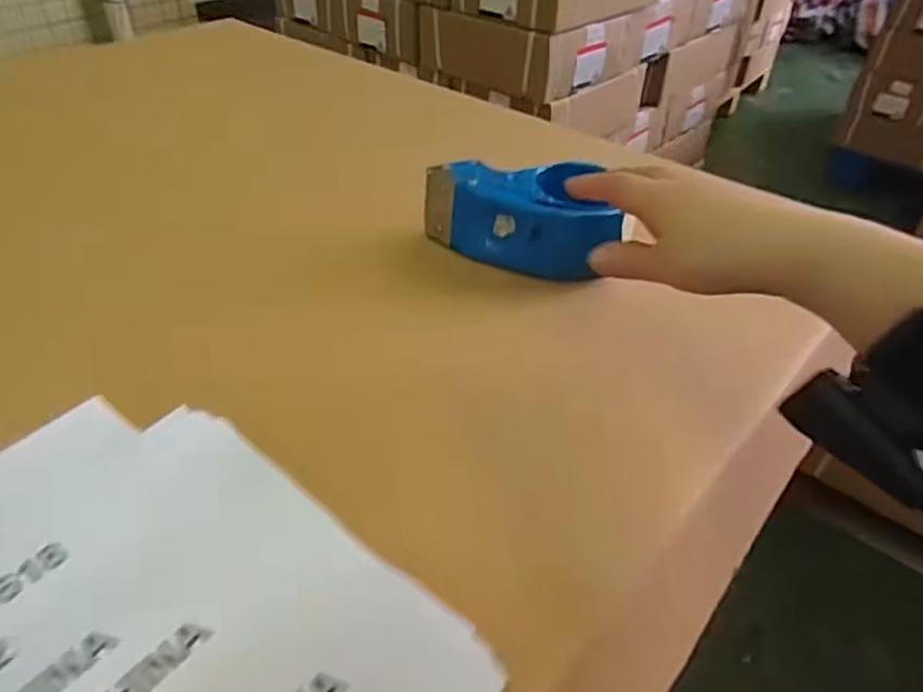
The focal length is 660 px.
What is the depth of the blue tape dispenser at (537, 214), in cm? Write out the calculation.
Opposite edges: (424, 217), (625, 220)
True size ≈ 15.7 cm
Apparent size = √((625 − 424)² + (220 − 217)²) = 201 px
Distance = focal length × true size / apparent size = 660 × 15.7 / 201 = 51.6 cm
